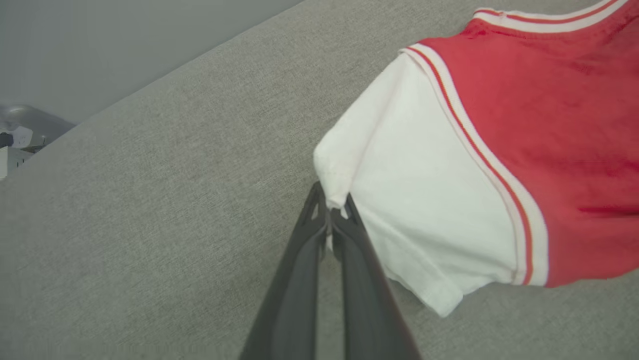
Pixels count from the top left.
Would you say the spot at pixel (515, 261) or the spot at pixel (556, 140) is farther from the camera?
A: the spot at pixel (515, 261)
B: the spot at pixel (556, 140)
B: the spot at pixel (556, 140)
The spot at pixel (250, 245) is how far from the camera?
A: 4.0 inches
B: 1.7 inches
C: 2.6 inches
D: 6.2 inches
D: 6.2 inches
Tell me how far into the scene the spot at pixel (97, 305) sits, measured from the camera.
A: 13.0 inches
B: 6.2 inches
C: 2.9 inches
B: 6.2 inches
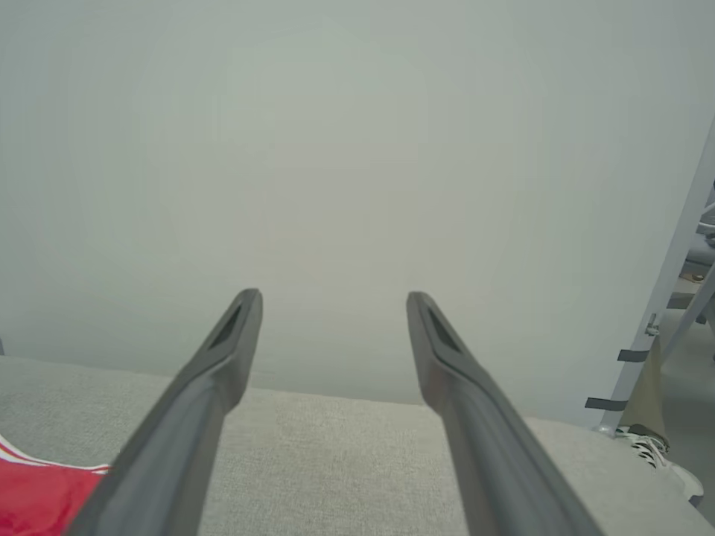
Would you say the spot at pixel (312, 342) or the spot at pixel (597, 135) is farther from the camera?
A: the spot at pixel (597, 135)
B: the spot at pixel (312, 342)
B: the spot at pixel (312, 342)
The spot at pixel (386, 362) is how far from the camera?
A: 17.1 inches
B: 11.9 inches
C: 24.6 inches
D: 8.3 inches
C: 24.6 inches
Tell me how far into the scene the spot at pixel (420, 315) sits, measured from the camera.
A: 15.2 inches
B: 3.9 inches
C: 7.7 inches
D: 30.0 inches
B: 3.9 inches
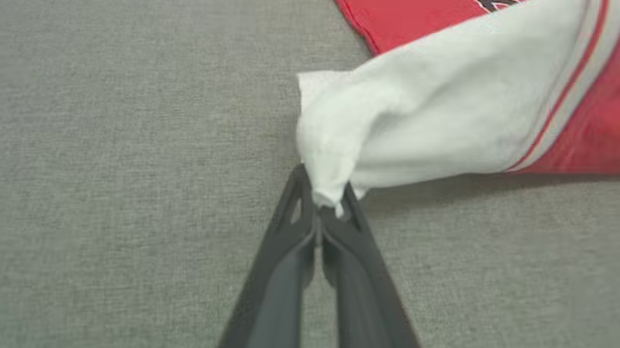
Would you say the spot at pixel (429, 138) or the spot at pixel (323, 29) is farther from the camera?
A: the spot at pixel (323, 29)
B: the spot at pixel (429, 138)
A: the spot at pixel (323, 29)
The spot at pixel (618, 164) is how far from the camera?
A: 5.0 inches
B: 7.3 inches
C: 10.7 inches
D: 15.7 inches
B: 7.3 inches
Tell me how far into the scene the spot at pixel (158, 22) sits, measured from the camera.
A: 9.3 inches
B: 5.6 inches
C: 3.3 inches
A: 9.3 inches
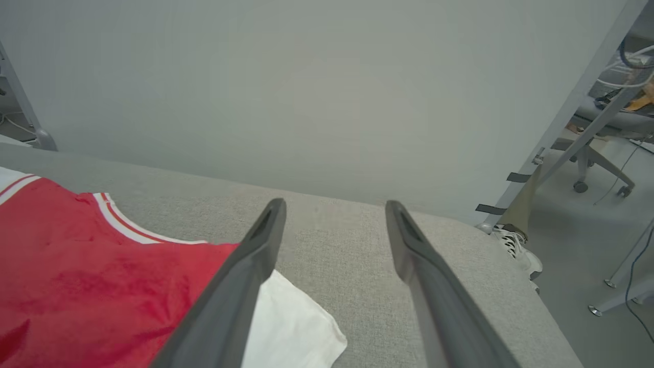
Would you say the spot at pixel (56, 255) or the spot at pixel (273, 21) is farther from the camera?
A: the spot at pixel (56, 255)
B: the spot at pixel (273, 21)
B: the spot at pixel (273, 21)
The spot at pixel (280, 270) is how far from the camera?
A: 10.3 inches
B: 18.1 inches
A: 10.3 inches
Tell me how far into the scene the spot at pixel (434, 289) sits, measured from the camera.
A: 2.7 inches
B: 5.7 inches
A: 2.7 inches
